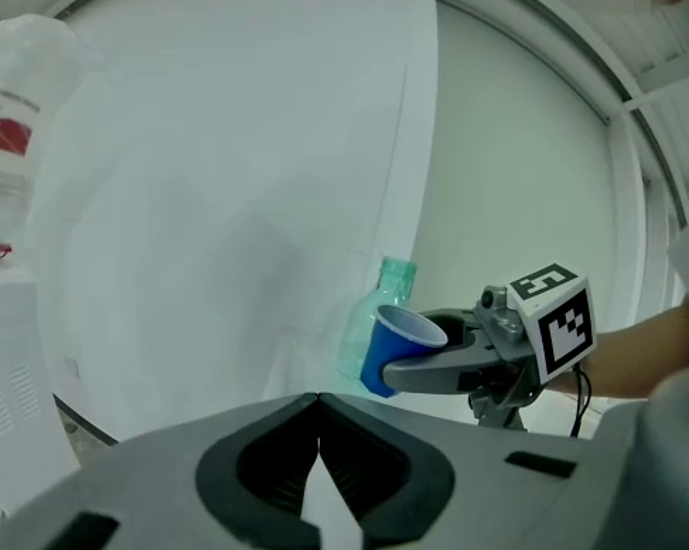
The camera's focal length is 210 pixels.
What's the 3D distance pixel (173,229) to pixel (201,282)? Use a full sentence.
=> The distance of pixel (173,229) from pixel (201,282) is about 15.9 cm.
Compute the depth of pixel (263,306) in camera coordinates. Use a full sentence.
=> The photo places pixel (263,306) at a depth of 47.6 cm.
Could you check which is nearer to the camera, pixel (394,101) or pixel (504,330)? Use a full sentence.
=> Comparing pixel (394,101) and pixel (504,330), the smaller distance from the camera belongs to pixel (504,330).
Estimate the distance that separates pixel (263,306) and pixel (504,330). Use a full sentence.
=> Taking depth into account, pixel (263,306) and pixel (504,330) are 45.6 cm apart.
